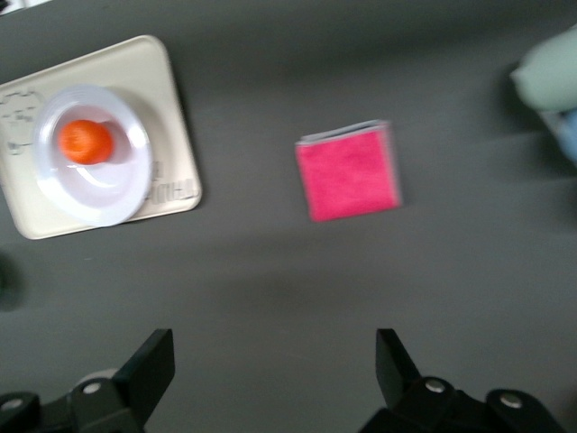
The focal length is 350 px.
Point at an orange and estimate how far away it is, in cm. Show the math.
Pixel: (85, 140)
Edge pixels: (58, 142), (113, 142)
Apparent span = 113 − 58 = 55 px
Actual span ≈ 8.2 cm
Distance = focal length × actual span ÷ apparent span = 350 × 8.2 ÷ 55 = 52.2 cm
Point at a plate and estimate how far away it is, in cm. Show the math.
Pixel: (105, 193)
Edge pixels: (92, 85), (92, 225)
Apparent span = 225 − 85 = 140 px
Actual span ≈ 23.1 cm
Distance = focal length × actual span ÷ apparent span = 350 × 23.1 ÷ 140 = 57.8 cm
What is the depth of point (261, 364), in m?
0.595
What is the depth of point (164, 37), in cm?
51.4
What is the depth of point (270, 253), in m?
0.547
